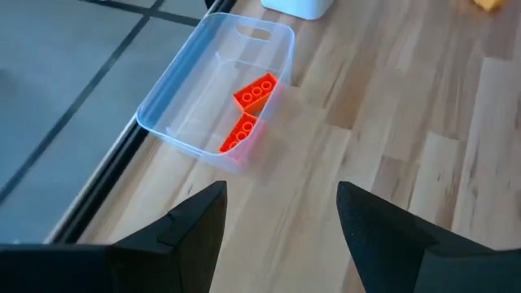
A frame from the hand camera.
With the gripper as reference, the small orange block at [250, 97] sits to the left.
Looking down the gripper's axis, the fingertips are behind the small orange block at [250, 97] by 272 mm.
